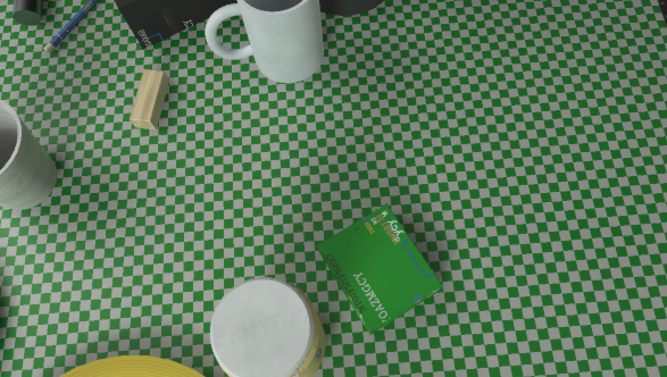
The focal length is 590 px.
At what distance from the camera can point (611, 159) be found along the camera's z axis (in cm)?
54.2

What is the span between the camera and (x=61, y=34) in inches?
23.61

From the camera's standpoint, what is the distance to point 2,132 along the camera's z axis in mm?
529

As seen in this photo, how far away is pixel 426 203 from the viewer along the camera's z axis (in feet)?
1.754

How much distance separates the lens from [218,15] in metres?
0.495

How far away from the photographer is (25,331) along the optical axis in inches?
20.09

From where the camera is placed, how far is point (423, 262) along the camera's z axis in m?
0.490
